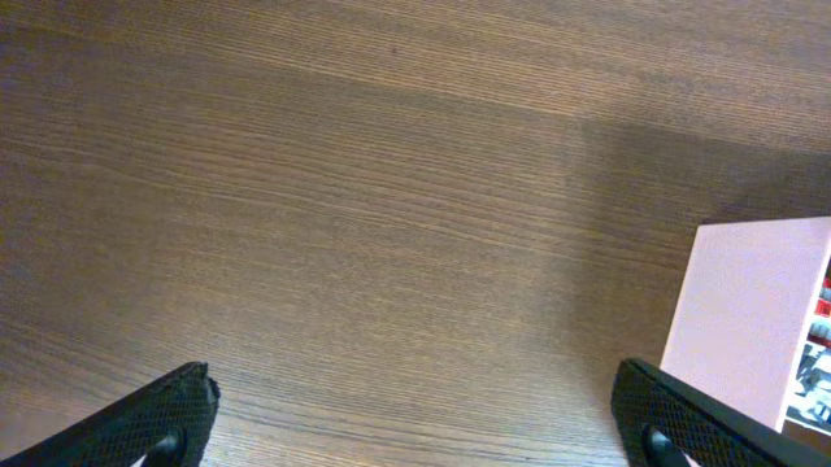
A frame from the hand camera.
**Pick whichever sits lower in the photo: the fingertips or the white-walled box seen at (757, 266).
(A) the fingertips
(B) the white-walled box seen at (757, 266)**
(A)

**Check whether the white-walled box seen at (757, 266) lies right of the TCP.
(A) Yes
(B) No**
(A)

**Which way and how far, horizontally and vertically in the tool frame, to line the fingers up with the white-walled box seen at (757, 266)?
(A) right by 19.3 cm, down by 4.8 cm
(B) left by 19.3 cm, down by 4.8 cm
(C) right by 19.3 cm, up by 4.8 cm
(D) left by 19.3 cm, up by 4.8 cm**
(A)

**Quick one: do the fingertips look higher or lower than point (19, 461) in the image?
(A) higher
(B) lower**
(A)

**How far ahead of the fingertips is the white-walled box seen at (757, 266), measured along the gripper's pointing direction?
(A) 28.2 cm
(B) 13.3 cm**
(B)

